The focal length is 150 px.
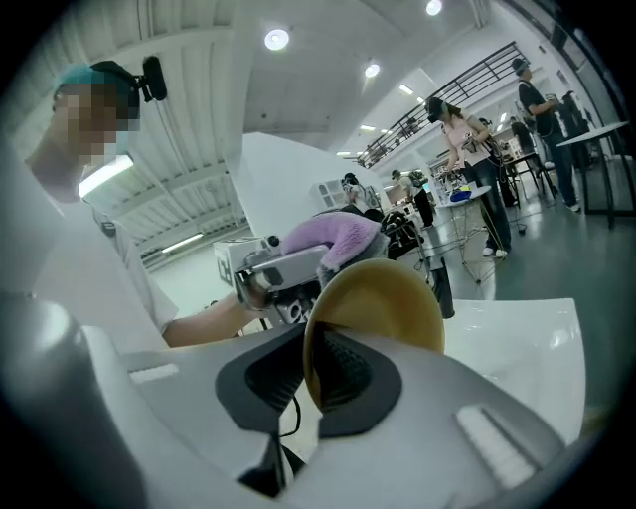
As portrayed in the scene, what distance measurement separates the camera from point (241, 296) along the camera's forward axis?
17.6 cm

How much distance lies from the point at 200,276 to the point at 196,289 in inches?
18.38

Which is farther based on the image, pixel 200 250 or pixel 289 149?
pixel 200 250

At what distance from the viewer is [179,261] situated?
413.3 centimetres

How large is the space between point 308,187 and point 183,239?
3743 millimetres

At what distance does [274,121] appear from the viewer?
4.705 m

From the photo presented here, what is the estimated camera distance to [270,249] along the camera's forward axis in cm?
21.0

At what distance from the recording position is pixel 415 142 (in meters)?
4.078

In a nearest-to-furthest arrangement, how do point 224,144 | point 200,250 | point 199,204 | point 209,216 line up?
1. point 224,144
2. point 199,204
3. point 209,216
4. point 200,250

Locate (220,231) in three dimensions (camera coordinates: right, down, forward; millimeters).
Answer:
(-3335, -659, 4789)

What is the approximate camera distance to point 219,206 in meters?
3.415

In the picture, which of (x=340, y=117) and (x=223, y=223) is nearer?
(x=223, y=223)

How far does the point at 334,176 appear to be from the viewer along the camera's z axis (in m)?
3.547

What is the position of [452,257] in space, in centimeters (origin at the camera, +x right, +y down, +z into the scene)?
(161.2, 9.6, 139.5)

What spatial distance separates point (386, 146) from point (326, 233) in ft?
25.202

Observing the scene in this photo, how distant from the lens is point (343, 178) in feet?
11.970

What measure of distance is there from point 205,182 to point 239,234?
2876mm

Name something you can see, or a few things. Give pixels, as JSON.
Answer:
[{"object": "tan bowl", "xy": [383, 298]}]
